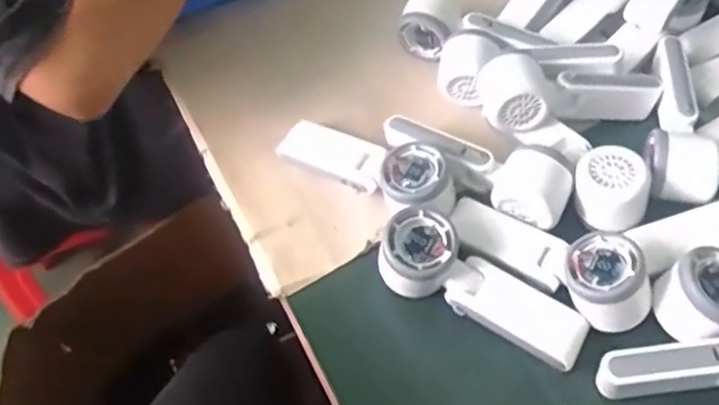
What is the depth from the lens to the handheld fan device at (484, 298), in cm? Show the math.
Opposite edges: (382, 236), (589, 332)
Actual size across the view ~ 17.2 cm
Apparent size = sqrt((589 - 382)**2 + (332 - 236)**2) = 228 px
Focal length ~ 680 px
Distance from the camera = focal length * actual size / apparent size = 680 * 17.2 / 228 = 51.3 cm
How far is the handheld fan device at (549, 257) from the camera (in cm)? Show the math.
Opposite edges: (460, 199), (648, 314)
Actual size across the view ~ 16.7 cm
Apparent size = sqrt((648 - 460)**2 + (314 - 199)**2) = 220 px
Distance from the camera = focal length * actual size / apparent size = 680 * 16.7 / 220 = 51.6 cm
